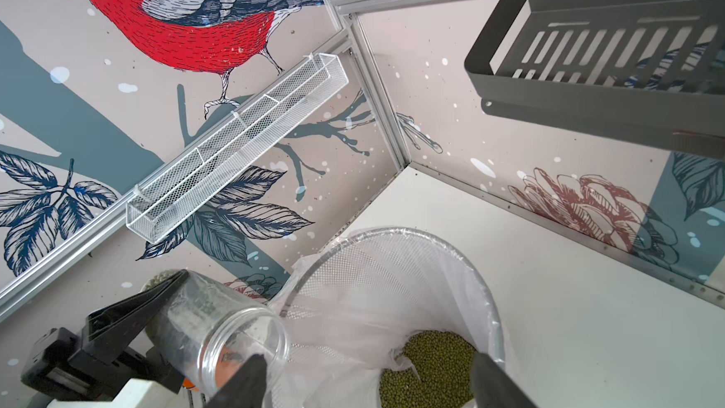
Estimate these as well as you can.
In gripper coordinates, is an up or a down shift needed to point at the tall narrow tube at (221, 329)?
To aim directly at the tall narrow tube at (221, 329), the end effector must shift, in its own frame, down.
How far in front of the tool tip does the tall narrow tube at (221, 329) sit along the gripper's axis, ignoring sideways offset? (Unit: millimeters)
Along where the gripper points, the separation between its tips and the tall narrow tube at (221, 329) is 85 mm.
